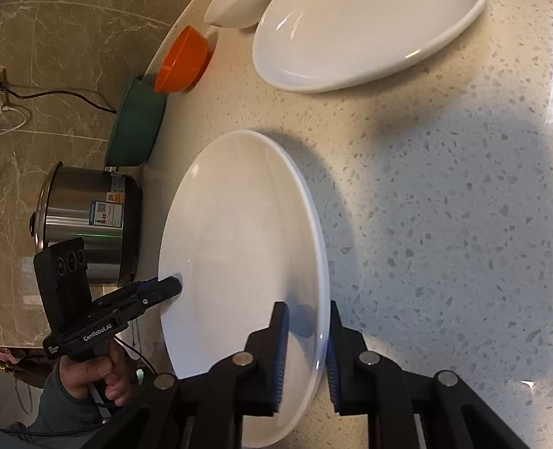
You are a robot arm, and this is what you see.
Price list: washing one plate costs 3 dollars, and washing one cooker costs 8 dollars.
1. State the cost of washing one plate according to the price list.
Washing one plate costs 3 dollars.
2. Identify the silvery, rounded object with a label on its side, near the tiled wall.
It looks like a stainless steel electric cooker.
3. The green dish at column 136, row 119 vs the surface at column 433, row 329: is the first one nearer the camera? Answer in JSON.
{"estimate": false}
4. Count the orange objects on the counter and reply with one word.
One
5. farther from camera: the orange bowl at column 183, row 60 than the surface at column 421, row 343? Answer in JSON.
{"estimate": true}
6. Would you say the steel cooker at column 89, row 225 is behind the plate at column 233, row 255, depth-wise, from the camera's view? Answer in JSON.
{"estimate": true}
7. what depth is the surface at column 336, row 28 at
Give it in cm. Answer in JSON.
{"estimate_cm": 13}
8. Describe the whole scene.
A speckled, light-coloured counter holds white dishes, coloured bowls and a metal cooker, with a brown tiled wall behind. Black gripper fingers reach in at the bottom, around the edge of a white plate. At the left, a person's hand holds another black device against the same plate.
